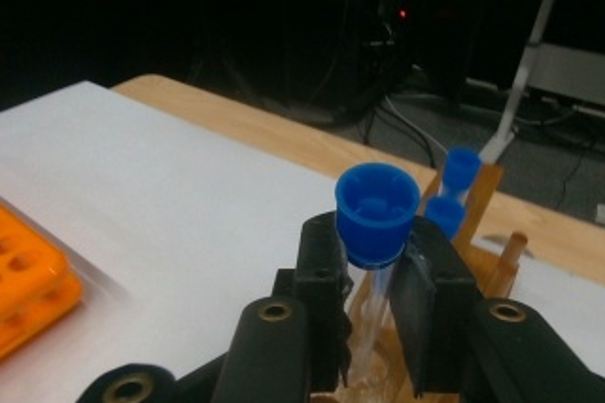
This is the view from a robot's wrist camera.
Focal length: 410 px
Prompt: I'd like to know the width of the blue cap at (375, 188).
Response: approximately 13 mm

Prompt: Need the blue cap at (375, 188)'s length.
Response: approximately 20 mm

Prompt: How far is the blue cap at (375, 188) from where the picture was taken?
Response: approximately 76 mm

